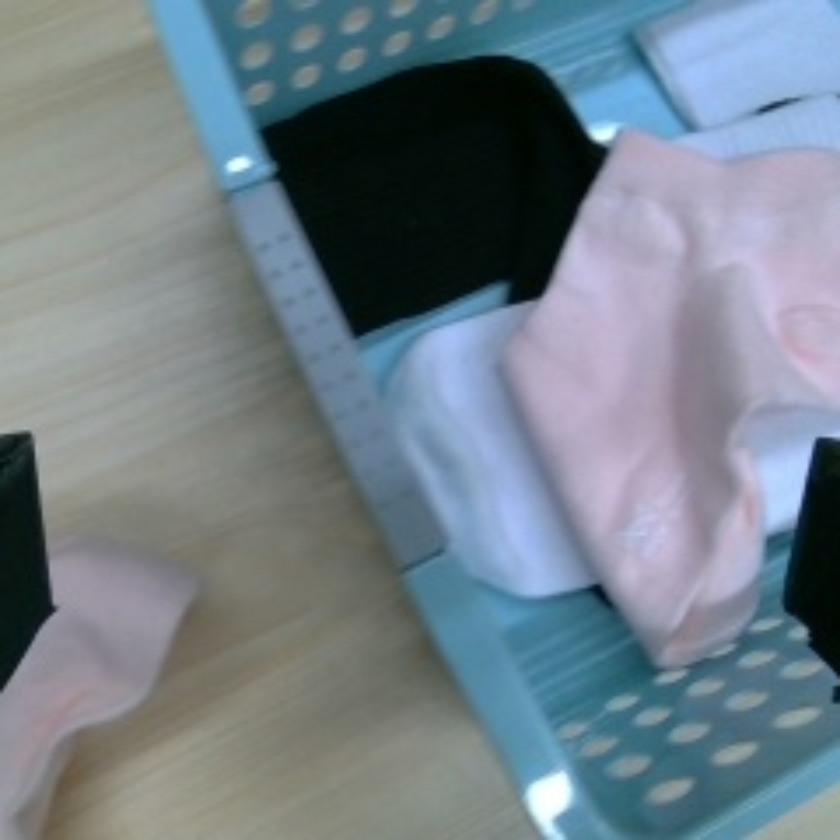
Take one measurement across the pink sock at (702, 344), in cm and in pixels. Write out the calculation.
Real span ≈ 13.0 cm
Opposite edges: (584, 543), (817, 152)
Apparent span = √((817 − 584)² + (543 − 152)²) = 455 px
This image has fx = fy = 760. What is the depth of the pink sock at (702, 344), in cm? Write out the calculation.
Distance from the camera = focal length × real span ÷ apparent span = 760 × 13.0 ÷ 455 = 21.7 cm
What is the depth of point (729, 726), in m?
0.157
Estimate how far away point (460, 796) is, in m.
0.207
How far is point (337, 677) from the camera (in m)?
0.211
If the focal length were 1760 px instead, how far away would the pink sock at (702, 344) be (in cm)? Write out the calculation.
Distance from the camera = focal length × real span ÷ apparent span = 1760 × 13.0 ÷ 455 = 50.3 cm
